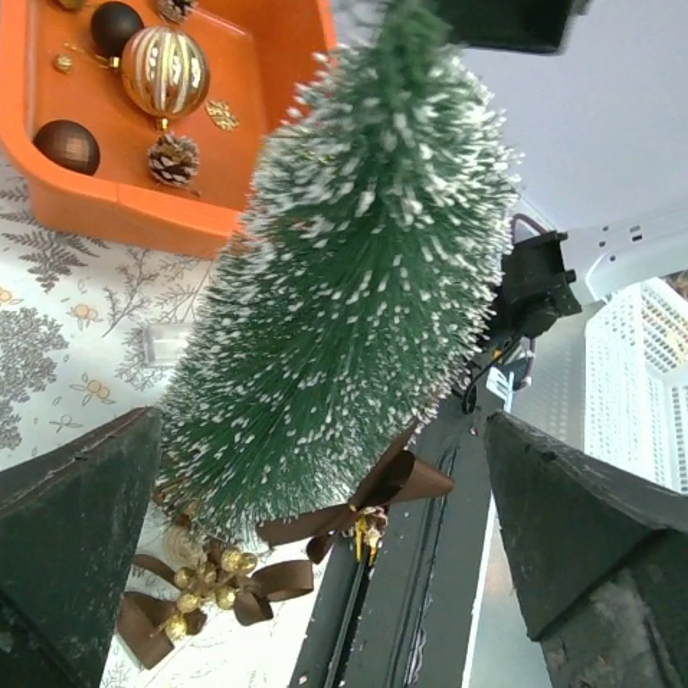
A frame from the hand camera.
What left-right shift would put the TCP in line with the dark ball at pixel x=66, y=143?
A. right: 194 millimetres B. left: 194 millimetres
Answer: B. left: 194 millimetres
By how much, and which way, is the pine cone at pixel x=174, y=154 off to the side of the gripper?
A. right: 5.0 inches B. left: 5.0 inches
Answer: B. left: 5.0 inches
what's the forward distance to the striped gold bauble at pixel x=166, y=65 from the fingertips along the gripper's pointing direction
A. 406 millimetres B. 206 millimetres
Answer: A. 406 millimetres
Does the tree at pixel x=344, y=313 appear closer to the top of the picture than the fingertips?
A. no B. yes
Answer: B. yes
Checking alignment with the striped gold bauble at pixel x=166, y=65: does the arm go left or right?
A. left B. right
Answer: A. left
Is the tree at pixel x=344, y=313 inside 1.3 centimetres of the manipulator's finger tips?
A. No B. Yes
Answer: A. No
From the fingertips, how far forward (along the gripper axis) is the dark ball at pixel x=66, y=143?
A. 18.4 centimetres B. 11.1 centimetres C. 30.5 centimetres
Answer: C. 30.5 centimetres
